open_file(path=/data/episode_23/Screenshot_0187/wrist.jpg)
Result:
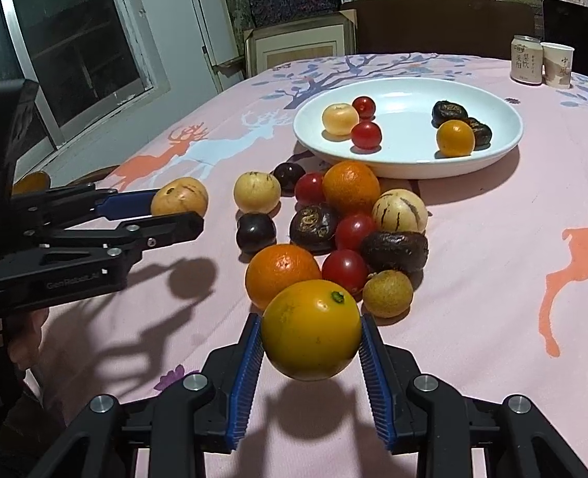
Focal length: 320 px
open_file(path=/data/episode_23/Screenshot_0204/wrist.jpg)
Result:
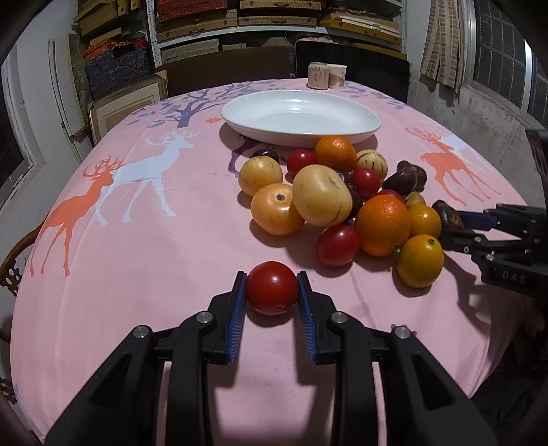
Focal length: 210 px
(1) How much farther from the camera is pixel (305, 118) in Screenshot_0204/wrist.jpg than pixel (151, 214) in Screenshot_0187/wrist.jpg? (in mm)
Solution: 131 mm
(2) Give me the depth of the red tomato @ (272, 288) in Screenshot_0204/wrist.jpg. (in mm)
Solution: 105 mm
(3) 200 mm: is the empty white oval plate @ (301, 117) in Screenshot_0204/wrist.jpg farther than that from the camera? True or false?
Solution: True
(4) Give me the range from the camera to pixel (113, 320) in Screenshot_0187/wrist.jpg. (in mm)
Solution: 225 mm
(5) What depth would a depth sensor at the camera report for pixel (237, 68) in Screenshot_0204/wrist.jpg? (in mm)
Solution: 1090 mm
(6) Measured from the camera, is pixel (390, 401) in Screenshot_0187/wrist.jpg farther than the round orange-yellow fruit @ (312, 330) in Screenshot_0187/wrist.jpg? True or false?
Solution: False
